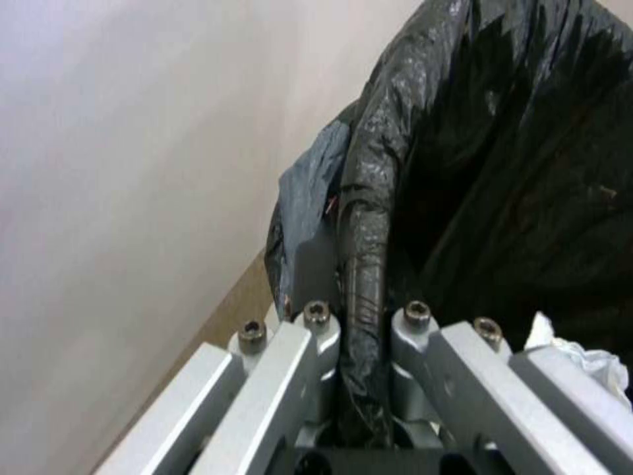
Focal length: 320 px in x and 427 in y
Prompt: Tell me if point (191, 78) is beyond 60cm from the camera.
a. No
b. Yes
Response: a

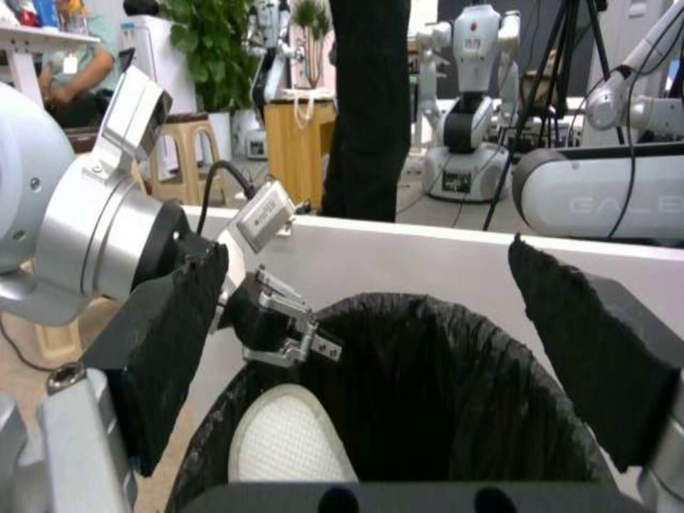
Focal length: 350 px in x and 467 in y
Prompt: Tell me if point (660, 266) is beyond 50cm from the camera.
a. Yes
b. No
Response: b

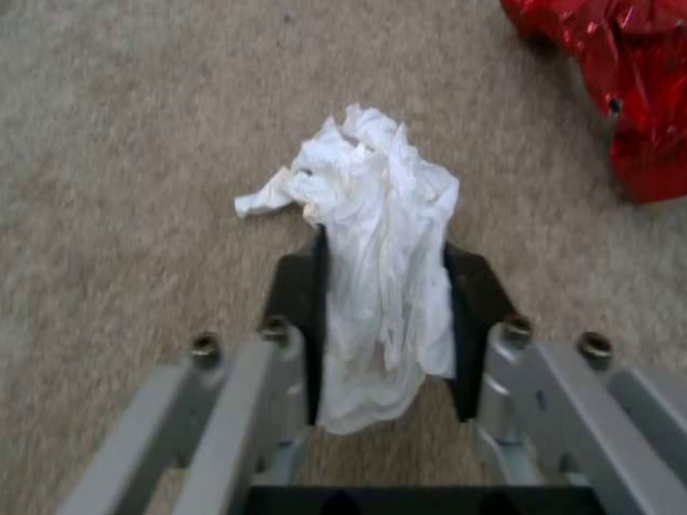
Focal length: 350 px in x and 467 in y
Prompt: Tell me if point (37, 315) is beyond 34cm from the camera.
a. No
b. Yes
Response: a

